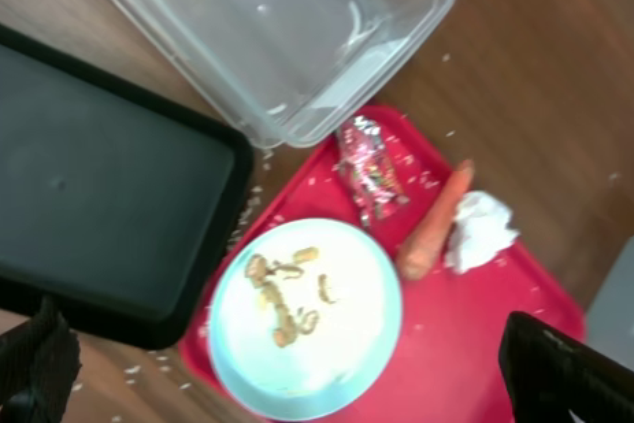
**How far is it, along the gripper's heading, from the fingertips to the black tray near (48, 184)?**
About 23.9 centimeters.

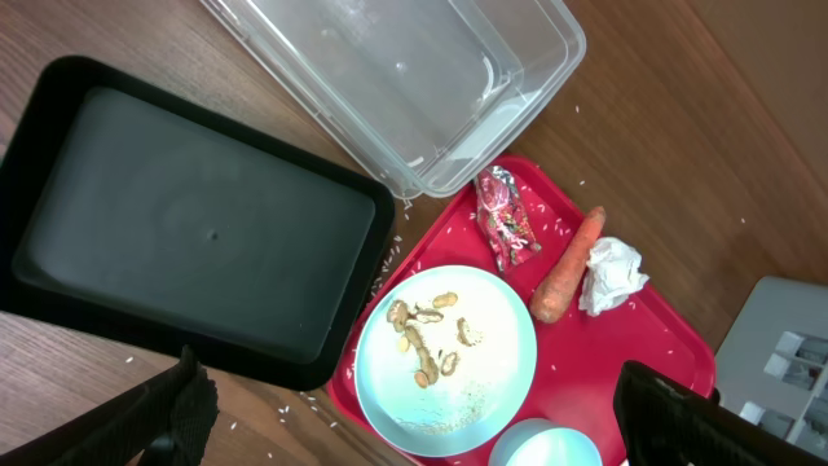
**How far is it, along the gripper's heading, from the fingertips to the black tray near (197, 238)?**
About 24.1 centimeters.

